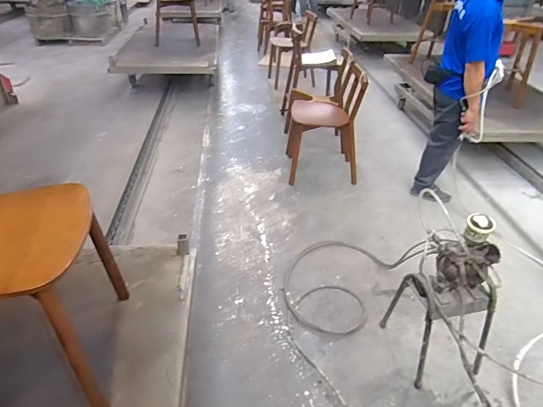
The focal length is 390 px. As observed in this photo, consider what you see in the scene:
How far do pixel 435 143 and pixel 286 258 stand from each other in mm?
1330

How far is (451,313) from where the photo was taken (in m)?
1.515

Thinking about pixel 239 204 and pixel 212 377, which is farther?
pixel 239 204

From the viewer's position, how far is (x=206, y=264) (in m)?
2.297

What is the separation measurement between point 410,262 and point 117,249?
1489 mm

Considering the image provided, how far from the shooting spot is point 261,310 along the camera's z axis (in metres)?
2.033

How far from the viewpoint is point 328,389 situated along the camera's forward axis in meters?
1.654

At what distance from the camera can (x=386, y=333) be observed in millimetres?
1969

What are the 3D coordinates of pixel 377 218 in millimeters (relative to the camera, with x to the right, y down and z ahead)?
(698, 101, 2594)

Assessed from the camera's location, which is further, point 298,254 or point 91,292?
point 298,254

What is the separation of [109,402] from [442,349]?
1.418 m

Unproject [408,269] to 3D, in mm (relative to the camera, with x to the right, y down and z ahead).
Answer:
(750, 365, 2156)

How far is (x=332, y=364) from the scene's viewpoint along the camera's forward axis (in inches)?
68.26

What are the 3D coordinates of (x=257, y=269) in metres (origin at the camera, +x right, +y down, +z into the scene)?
(-0.083, 0.385, 2.296)

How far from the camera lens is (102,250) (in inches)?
51.84

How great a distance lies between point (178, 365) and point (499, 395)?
136.9 centimetres

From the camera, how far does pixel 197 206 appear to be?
283.2cm

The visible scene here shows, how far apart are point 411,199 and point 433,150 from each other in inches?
14.68

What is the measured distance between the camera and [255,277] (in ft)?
7.339

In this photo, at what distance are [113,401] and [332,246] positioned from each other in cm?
162.6

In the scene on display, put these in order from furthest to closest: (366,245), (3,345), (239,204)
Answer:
(239,204) > (366,245) > (3,345)

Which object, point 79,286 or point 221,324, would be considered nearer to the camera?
point 79,286

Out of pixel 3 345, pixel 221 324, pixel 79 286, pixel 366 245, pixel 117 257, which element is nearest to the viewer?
pixel 3 345
